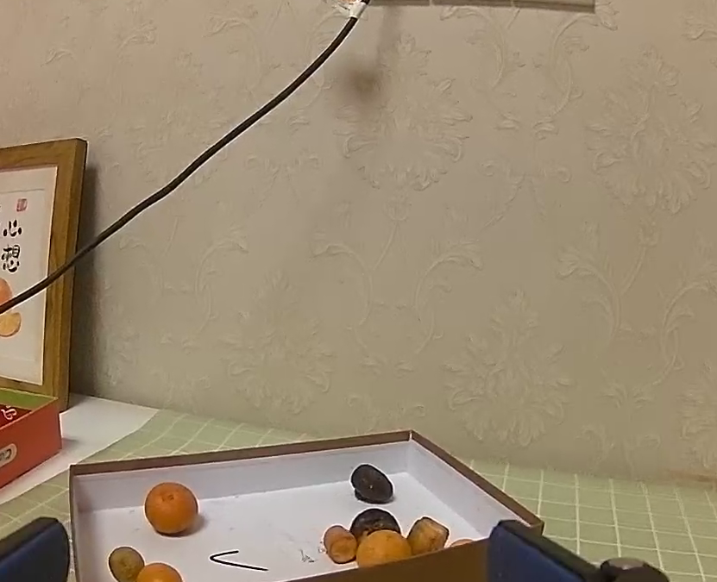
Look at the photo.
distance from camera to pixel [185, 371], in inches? ~31.0 inches.
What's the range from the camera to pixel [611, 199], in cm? ~63.3 centimetres.
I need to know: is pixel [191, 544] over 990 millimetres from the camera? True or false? False.
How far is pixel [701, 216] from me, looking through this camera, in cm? ~60.8 centimetres.
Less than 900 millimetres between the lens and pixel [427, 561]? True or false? True.
